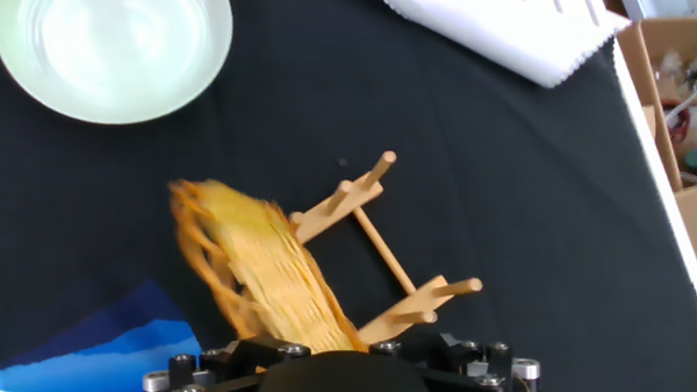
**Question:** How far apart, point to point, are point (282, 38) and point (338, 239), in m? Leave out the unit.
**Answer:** 0.204

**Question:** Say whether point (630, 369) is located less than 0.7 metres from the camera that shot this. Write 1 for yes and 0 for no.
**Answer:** 1

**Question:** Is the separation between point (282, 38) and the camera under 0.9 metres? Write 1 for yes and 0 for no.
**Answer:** 1

